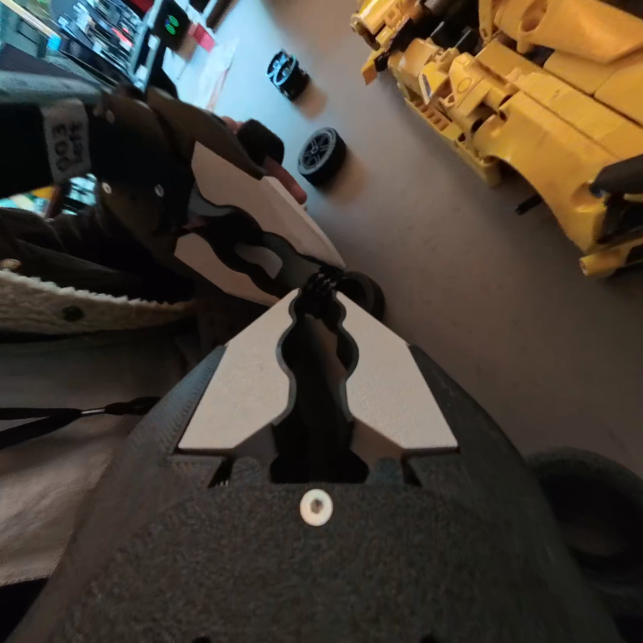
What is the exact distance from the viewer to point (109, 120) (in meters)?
0.148

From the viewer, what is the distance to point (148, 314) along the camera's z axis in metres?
0.278

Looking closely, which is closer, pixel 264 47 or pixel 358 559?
pixel 358 559

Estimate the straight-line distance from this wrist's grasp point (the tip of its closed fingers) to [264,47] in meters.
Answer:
0.418

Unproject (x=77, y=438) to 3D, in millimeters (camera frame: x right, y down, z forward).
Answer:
(-217, 104, 239)

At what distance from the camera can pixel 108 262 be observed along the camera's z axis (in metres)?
0.336

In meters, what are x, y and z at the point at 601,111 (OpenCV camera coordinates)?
(0.089, -0.066, 0.085)

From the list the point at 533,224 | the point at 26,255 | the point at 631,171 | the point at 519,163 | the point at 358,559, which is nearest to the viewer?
the point at 358,559

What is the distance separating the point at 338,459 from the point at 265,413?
101 millimetres

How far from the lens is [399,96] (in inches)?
7.89

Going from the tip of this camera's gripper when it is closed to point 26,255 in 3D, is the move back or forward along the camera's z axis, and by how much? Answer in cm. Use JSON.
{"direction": "forward", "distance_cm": 10.8}

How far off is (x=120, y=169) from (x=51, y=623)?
0.197m

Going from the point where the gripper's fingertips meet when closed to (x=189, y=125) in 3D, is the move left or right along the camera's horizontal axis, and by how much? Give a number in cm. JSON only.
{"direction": "left", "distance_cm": 6.7}

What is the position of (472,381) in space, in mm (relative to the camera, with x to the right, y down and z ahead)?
(74, 30, 133)

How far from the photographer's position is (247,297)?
176mm

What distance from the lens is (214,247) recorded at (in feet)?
0.548

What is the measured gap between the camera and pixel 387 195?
7.41 inches

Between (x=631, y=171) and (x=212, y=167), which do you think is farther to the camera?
(x=212, y=167)

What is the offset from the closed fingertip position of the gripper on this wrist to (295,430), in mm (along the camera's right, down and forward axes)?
(-15, 82, 15)

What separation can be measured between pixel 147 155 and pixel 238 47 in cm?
43.2

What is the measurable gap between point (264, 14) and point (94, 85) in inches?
14.87

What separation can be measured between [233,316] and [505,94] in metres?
0.210

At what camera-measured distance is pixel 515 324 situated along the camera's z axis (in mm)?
127

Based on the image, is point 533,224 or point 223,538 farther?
point 533,224

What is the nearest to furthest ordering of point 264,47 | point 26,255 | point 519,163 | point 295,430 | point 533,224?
point 519,163 → point 533,224 → point 295,430 → point 26,255 → point 264,47

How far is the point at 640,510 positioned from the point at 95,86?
310 millimetres

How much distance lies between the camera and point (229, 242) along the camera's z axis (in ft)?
0.621
